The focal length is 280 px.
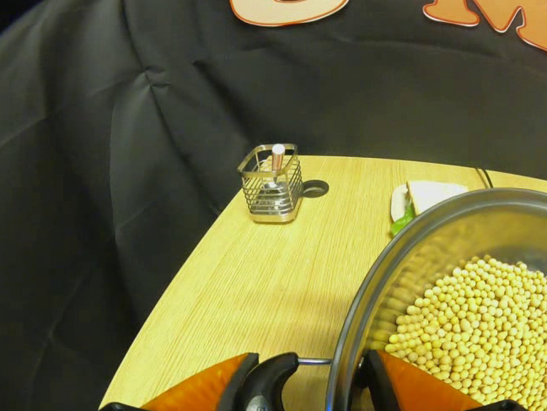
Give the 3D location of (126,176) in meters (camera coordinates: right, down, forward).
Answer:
(-0.343, -0.085, 0.563)

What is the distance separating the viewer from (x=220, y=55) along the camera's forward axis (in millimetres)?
551

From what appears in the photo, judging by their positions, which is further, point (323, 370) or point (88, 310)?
point (88, 310)

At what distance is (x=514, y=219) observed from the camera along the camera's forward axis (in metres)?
0.148

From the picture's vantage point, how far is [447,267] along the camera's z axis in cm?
16.9

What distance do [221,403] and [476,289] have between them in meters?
0.194

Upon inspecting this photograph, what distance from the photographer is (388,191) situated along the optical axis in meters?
0.433

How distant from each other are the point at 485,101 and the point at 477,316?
0.501 meters

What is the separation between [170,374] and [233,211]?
0.981ft

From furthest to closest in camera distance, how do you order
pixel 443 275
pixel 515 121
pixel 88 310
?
1. pixel 88 310
2. pixel 515 121
3. pixel 443 275

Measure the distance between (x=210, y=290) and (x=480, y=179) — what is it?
532 mm

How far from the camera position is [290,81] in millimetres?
544

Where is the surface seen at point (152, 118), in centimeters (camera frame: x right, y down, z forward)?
(-30.0, -24.8, 59.4)

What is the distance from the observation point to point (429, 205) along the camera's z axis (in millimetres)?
324

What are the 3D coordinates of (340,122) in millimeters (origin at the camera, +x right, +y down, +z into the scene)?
(139, -210, 565)

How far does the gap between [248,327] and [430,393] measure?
21.7cm

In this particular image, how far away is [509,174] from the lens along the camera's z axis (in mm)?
428

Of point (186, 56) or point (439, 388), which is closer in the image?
point (439, 388)

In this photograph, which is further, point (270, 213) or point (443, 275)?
point (270, 213)

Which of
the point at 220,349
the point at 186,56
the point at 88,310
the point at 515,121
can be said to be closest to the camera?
the point at 220,349

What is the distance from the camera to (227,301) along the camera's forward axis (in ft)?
0.961

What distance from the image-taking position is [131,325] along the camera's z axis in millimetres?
559

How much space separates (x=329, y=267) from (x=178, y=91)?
23.23 inches
